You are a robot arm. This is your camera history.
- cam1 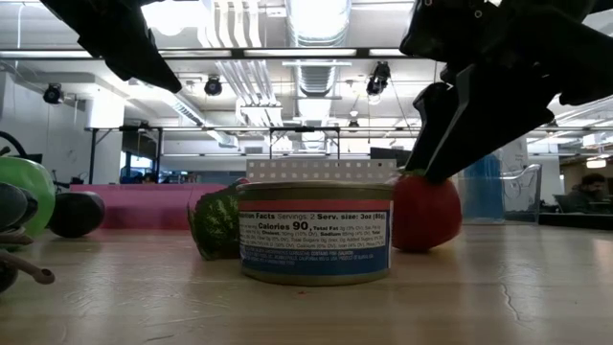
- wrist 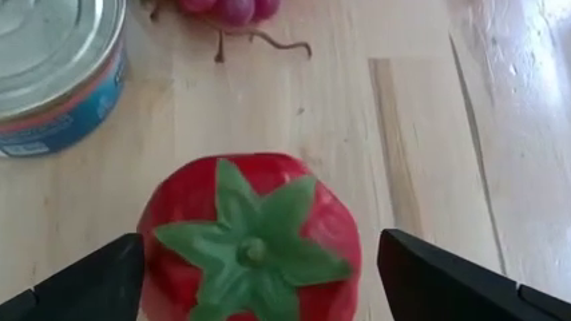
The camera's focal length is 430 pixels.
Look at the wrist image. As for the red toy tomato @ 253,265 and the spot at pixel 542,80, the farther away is the spot at pixel 542,80.
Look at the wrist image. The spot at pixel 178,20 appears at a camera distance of 18.9 centimeters.
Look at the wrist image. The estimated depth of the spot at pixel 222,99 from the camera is 18.2 centimeters.
